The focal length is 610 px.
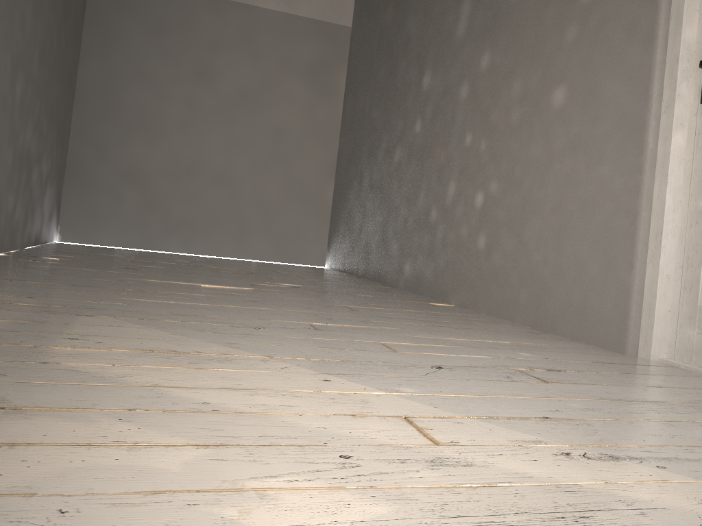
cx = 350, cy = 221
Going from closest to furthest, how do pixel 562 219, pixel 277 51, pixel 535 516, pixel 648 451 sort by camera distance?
pixel 535 516 → pixel 648 451 → pixel 562 219 → pixel 277 51

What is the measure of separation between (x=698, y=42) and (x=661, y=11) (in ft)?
0.59

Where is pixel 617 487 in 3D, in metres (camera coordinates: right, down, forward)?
(0.39, 0.39, 0.90)

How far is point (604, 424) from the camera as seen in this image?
1255 millimetres

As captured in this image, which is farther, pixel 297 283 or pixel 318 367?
pixel 297 283

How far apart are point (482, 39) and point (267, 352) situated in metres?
2.74

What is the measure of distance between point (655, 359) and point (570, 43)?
4.86ft

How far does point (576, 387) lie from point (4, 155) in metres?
3.35

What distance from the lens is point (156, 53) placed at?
5.99 meters

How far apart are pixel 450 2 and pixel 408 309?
7.53 ft

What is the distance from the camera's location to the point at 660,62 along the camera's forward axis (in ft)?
7.64

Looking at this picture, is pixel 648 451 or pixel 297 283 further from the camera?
pixel 297 283

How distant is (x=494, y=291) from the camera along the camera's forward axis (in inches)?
127

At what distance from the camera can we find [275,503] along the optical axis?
72 cm

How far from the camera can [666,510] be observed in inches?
32.7

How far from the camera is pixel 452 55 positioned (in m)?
4.06

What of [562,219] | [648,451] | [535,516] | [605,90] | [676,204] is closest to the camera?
[535,516]

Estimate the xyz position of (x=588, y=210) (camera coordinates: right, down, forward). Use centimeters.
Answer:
(102, -5, 260)

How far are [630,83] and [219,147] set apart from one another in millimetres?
4480

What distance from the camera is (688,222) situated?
2.23 metres

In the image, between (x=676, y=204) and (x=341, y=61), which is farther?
(x=341, y=61)

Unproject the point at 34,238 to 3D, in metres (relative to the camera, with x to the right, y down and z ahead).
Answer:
(-2.44, 0.13, 4.68)

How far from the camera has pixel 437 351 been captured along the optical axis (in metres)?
1.92
